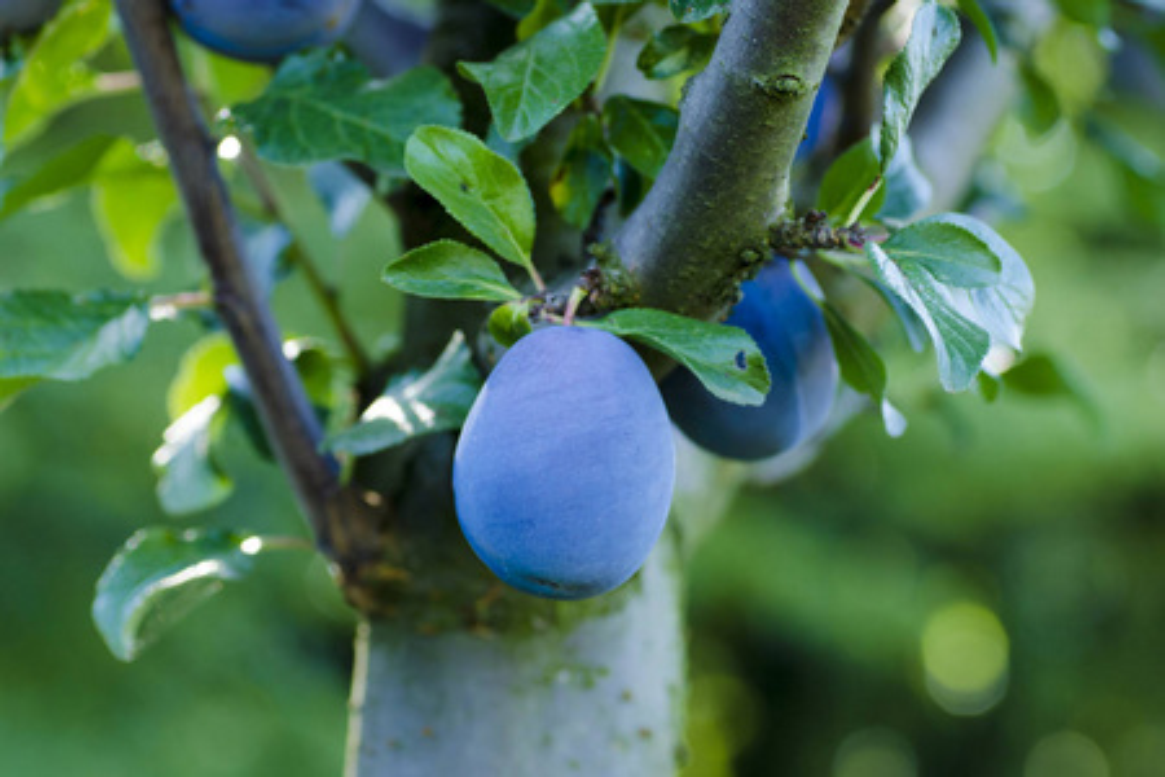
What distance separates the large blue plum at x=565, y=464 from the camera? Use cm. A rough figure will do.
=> Maybe 32 cm.
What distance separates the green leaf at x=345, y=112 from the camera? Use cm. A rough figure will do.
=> Maybe 39 cm.
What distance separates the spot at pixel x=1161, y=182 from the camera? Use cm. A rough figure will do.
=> Maybe 57 cm.
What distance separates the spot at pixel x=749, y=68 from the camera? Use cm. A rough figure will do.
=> Maybe 32 cm.
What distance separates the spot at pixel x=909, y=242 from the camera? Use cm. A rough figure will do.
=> Maybe 33 cm.
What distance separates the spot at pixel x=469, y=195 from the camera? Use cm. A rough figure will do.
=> Maybe 34 cm.
